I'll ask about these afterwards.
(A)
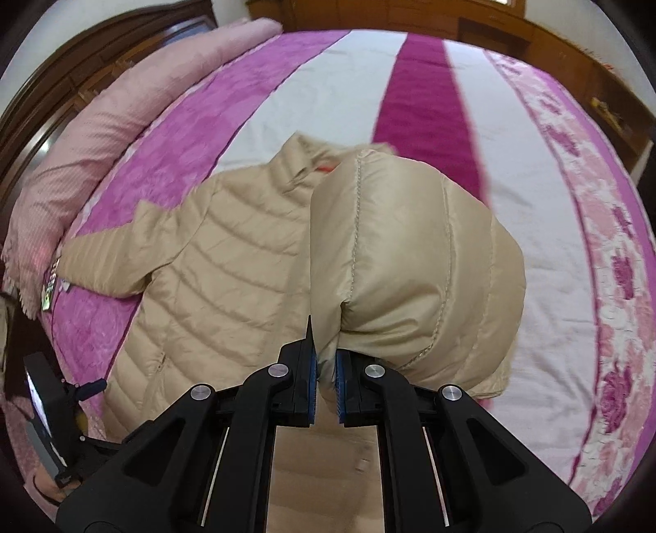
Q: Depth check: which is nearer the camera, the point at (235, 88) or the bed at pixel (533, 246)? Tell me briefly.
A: It's the bed at pixel (533, 246).
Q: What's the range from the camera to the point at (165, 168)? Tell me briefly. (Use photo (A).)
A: 0.440 m.
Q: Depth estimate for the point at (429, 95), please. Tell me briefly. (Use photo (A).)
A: That's 0.423 m.
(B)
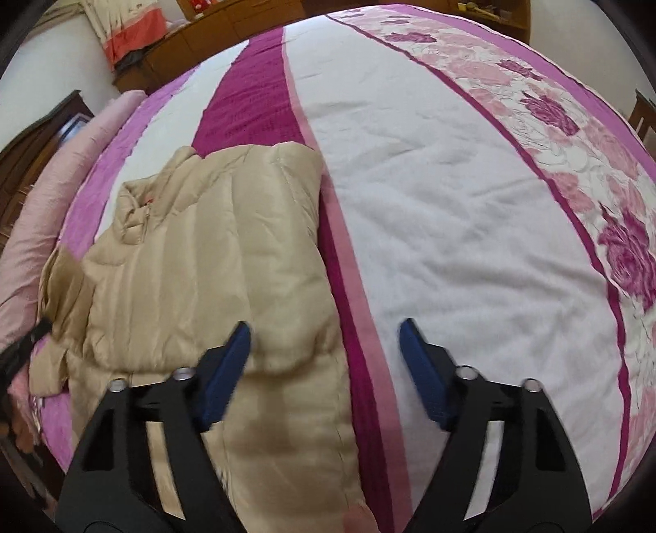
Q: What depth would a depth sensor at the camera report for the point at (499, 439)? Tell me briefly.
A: Roughly 0.095 m from the viewpoint.
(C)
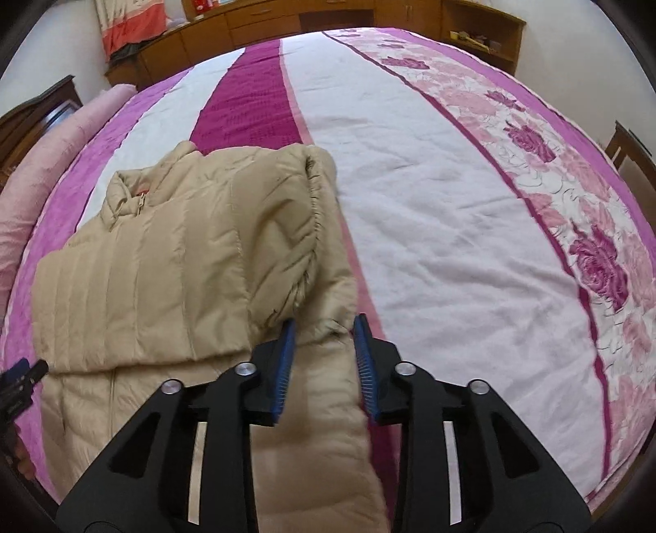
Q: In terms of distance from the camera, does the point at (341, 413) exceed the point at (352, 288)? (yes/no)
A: No
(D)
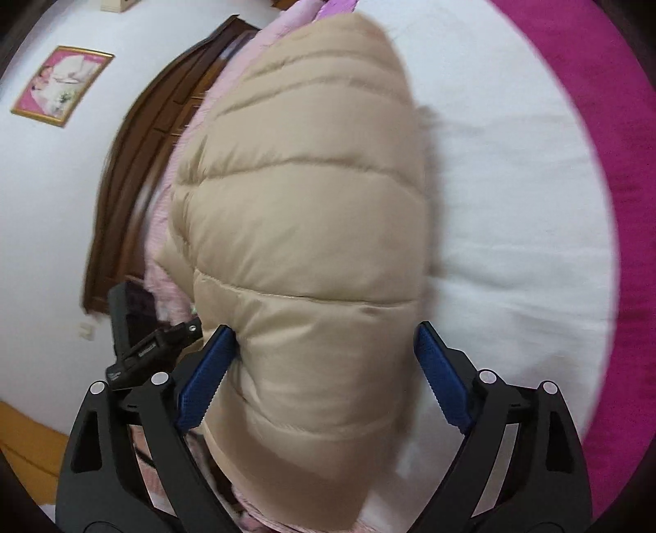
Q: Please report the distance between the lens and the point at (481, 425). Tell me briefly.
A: It's roughly 0.045 m from the lens.
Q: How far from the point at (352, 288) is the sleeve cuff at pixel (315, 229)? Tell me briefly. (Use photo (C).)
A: It's about 0.043 m.
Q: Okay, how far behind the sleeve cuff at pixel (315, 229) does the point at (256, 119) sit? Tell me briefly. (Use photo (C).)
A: By about 0.177 m.
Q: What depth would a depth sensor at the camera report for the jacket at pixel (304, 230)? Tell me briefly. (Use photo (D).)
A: Around 0.086 m.
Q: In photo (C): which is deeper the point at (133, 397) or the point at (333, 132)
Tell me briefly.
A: The point at (333, 132), I'd say.
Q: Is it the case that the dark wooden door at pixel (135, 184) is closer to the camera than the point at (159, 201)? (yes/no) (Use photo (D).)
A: No
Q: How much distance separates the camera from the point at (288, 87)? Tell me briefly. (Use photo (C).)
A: Close to 0.386 m.
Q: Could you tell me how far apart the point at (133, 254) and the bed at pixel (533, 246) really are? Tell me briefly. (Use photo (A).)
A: It comes to 0.554 m.
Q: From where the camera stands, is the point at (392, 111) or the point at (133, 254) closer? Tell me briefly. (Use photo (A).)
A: That would be the point at (133, 254).
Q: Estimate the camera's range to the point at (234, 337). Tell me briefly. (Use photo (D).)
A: Around 0.107 m.
